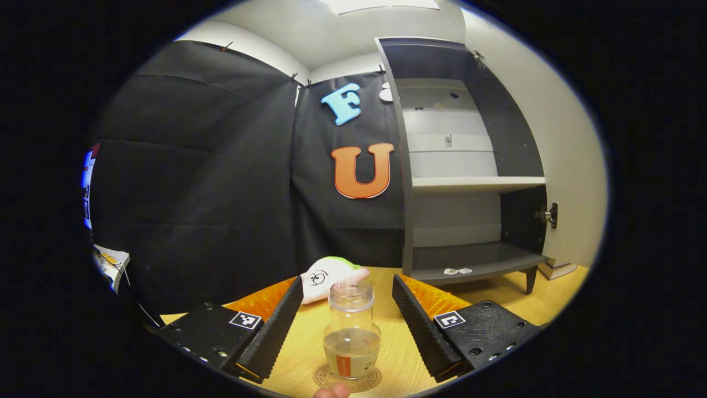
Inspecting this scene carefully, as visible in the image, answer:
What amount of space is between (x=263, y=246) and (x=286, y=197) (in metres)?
0.296

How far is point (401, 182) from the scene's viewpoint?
714mm

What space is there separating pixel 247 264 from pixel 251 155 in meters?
0.579

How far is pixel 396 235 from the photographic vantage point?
71.6 cm

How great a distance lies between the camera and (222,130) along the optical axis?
589mm

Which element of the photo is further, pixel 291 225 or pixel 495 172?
pixel 291 225

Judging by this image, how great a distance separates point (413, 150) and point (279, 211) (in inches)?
26.11

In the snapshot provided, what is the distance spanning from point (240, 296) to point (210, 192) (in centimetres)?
57.5

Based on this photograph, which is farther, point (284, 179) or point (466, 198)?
point (284, 179)

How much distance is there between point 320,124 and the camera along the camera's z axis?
0.907 meters

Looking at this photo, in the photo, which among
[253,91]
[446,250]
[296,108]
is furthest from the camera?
[296,108]

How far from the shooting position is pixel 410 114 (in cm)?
54.9

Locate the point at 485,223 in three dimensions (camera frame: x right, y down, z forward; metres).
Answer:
(0.430, 0.084, 0.444)

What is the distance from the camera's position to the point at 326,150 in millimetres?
870

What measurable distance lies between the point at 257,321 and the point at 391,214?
2.288ft

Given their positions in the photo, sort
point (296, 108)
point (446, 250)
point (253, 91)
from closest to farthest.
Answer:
point (446, 250) → point (253, 91) → point (296, 108)

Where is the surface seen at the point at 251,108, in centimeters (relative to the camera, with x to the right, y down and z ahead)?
(-51.1, -53.2, 68.1)

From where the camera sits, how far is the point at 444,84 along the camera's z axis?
0.508 meters

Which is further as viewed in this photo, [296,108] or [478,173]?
[296,108]

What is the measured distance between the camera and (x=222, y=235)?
60.9 centimetres

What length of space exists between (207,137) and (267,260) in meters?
0.705

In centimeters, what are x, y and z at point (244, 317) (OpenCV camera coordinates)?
(-5.8, 7.1, 6.1)

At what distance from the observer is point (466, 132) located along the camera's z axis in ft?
1.582
